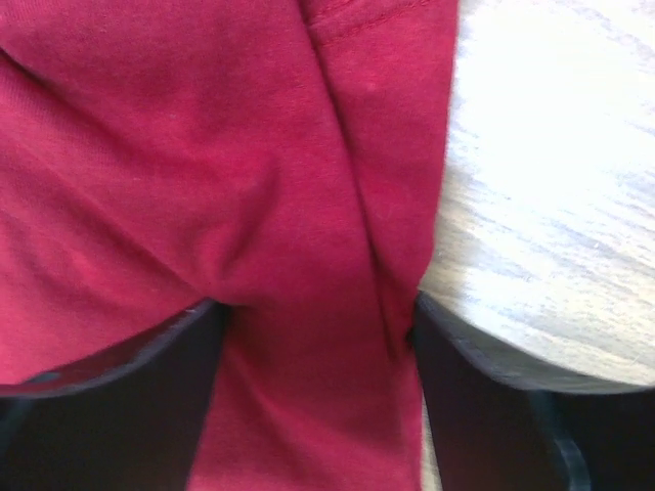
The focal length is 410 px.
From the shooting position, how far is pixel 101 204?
12.8cm

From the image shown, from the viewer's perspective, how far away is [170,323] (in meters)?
0.109

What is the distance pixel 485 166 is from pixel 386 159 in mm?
34

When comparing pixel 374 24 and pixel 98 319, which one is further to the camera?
pixel 98 319

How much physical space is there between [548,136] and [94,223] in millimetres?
149

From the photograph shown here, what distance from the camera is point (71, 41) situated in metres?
0.115

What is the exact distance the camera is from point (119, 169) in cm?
12.4

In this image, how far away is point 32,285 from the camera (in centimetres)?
14.1

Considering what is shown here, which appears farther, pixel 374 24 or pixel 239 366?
pixel 239 366

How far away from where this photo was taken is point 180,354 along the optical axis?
0.101 metres

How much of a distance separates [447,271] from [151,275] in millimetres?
104

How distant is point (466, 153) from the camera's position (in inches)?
5.15

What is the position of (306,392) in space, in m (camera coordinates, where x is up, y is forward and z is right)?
(-0.053, 0.149, -0.008)

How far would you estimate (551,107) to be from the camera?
0.401ft

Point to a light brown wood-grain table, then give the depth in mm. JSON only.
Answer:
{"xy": [554, 153], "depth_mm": 126}

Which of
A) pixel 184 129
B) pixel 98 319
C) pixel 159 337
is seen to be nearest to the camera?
pixel 159 337

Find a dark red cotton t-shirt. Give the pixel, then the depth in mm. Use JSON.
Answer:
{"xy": [205, 153], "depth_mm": 126}

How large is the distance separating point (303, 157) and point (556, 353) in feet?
0.382

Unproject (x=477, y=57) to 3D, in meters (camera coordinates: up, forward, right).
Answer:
(0.058, 0.121, 0.045)
